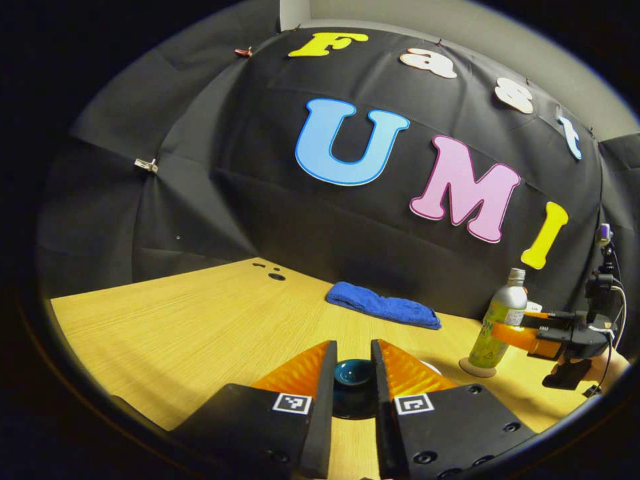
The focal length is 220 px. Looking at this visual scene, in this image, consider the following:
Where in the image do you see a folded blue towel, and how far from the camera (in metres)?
(383, 307), 0.586 metres

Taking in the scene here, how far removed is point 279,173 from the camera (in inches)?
27.18

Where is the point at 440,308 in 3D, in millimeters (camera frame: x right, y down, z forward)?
(434, 290, 669)

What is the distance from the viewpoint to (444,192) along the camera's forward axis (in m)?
0.611

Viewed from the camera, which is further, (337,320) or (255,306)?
(337,320)

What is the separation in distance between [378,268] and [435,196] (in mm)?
336

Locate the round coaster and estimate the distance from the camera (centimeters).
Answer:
(477, 371), 25.0 centimeters

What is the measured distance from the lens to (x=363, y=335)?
0.409m

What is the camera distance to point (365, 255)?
0.709 metres

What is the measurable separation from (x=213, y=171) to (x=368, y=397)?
816 millimetres

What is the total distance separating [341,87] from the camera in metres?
0.611

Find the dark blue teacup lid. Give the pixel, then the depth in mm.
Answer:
(354, 381), 94 mm

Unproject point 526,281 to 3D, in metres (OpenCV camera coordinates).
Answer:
(0.806, 0.189, 0.544)

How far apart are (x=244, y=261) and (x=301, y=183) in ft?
1.202

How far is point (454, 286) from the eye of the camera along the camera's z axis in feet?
2.110

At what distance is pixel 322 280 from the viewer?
77.3cm

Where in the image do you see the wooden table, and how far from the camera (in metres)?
(195, 319), 0.281 metres

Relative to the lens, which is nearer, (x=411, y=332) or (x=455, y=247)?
(x=411, y=332)

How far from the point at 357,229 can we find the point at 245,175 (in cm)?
44.9

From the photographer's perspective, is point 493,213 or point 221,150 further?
point 221,150

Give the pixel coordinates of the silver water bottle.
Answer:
(502,318)

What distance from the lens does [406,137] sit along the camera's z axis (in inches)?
24.20
